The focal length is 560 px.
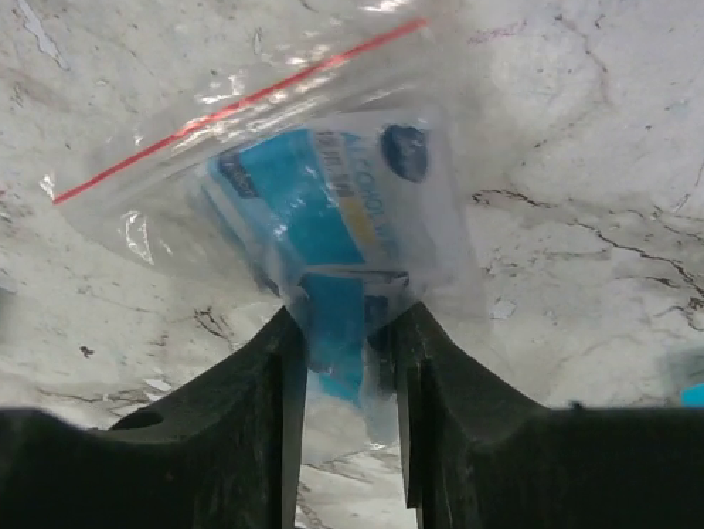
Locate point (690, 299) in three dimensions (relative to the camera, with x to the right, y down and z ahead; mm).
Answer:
(92, 10, 146)

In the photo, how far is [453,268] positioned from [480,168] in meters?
0.031

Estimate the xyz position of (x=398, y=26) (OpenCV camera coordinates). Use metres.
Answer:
(0.009, -0.046, 0.106)

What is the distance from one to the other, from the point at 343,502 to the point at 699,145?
0.635 ft

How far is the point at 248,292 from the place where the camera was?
15.8cm

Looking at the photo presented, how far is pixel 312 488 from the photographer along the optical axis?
233 millimetres

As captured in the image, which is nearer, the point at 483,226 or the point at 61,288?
the point at 483,226

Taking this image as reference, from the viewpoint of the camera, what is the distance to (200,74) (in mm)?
116

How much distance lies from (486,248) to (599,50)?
0.054 m

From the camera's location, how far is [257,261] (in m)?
0.141

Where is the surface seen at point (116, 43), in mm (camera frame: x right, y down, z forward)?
(-48, -45, 113)

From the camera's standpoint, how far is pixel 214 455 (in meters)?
0.062

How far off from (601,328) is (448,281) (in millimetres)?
48

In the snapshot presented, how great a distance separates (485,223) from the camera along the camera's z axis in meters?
0.135

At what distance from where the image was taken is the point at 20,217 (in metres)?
0.148

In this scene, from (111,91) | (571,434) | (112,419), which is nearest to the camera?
(571,434)

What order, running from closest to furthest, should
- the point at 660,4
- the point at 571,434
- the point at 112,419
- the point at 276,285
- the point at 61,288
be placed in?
1. the point at 571,434
2. the point at 660,4
3. the point at 276,285
4. the point at 61,288
5. the point at 112,419

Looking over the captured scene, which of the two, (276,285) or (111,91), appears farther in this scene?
(276,285)

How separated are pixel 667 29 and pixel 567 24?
1.9cm

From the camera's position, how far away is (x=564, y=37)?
0.104 meters

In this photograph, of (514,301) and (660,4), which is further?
(514,301)

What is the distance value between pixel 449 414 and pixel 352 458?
0.497 ft

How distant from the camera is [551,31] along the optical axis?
0.339 feet
